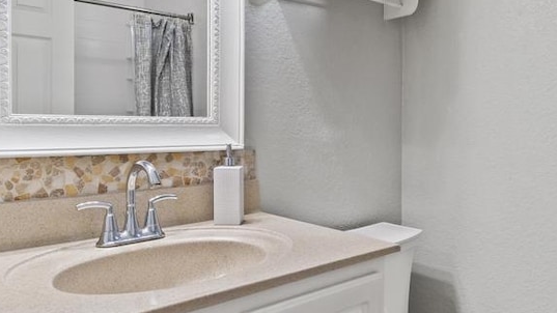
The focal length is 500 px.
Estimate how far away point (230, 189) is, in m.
1.344
